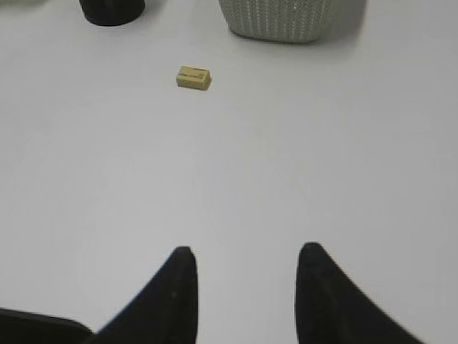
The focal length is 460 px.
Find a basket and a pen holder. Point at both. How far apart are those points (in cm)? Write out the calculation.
Basket: pixel (279, 11), depth ≈ 49.1 cm
Pen holder: pixel (108, 0), depth ≈ 53.8 cm
Offset in the image plane ≈ 20.0 cm
Depth offset = 53.8 - 49.1 = 4.7 cm
Straight-line distance = sqrt(offset in the image plane^2 + depth offset^2) = sqrt(20.0^2 + 4.7^2) = 20.5 cm
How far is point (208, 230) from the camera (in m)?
0.382
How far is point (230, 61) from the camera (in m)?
0.517
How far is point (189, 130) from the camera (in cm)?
45.3
